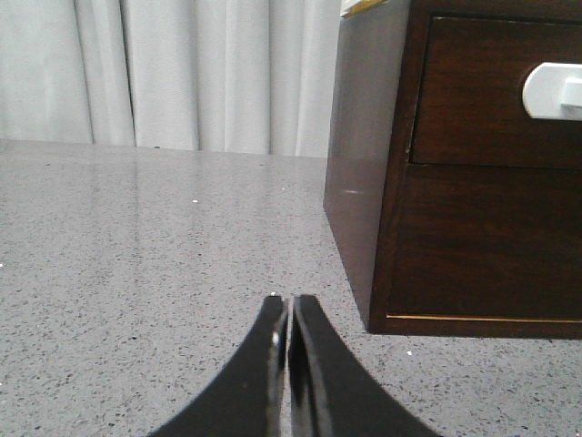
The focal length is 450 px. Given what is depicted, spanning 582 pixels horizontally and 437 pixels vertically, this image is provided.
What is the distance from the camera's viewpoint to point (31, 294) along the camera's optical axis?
0.322m

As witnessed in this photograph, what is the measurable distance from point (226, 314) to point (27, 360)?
0.118 meters

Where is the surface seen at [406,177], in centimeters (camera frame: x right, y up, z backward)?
(6.8, 1.4, -26.3)

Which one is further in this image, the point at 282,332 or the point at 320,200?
the point at 320,200

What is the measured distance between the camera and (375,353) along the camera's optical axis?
278mm

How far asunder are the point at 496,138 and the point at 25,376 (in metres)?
0.293

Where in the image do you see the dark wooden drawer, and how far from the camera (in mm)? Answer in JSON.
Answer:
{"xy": [492, 91], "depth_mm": 250}

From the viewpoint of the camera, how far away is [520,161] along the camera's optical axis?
264 mm

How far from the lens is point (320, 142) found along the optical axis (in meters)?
0.777

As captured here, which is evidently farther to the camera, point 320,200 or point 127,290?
point 320,200

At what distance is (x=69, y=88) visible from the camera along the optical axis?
2.414ft

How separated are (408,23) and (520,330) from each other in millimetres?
210

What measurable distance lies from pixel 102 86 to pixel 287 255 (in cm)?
50.8

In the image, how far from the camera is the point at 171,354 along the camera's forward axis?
268mm

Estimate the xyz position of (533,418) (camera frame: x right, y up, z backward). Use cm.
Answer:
(12.6, -11.4, -23.6)

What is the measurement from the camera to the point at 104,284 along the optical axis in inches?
13.34

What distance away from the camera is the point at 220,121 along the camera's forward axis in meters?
0.759

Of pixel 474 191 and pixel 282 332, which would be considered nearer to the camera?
pixel 282 332
